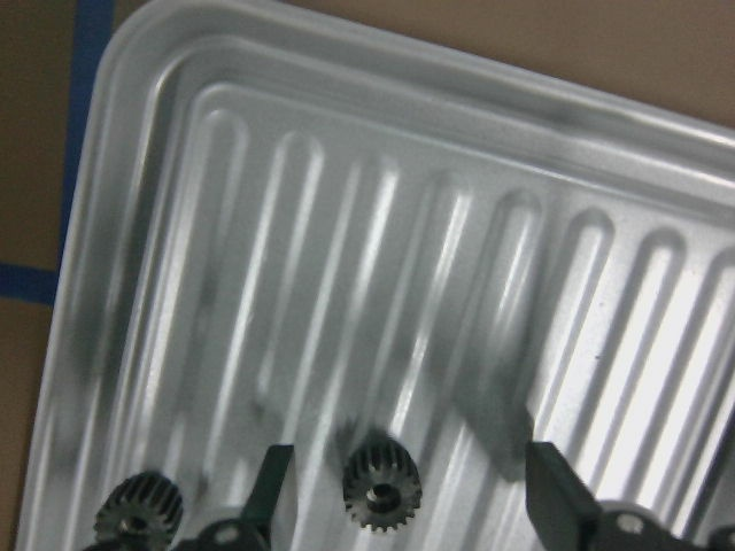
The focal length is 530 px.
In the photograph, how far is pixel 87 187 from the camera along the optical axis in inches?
5.19

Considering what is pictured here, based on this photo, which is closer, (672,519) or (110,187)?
(110,187)

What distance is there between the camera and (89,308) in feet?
0.458

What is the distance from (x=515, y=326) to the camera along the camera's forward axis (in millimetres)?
146

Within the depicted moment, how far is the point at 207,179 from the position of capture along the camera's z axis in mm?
141

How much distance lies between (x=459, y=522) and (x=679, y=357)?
7.8 cm

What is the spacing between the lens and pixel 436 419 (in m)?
0.151

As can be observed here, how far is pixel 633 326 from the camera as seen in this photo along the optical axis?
14.6cm

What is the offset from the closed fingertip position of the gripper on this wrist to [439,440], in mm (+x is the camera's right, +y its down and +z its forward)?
(8, -12, -8)

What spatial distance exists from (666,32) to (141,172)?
0.140 m

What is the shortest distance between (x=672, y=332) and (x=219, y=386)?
0.127m

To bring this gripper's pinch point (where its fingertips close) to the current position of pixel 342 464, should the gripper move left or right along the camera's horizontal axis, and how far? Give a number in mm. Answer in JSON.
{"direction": "left", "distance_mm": 20}

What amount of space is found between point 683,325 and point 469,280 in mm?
61

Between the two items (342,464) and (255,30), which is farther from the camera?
(342,464)

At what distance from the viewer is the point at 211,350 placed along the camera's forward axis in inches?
5.83

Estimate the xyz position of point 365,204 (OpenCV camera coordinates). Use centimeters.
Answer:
(-0.2, -1.8, 14.2)

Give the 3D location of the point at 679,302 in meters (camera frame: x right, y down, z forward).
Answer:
(0.083, 0.008, 0.145)

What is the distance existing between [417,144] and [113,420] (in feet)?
0.377

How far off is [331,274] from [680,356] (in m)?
0.099

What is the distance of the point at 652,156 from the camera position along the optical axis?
0.139 meters

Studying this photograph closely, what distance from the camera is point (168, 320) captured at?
0.147 m

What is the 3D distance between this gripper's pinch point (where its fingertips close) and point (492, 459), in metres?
0.025

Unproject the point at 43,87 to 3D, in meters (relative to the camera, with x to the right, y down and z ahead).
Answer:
(-0.087, -0.049, 0.139)
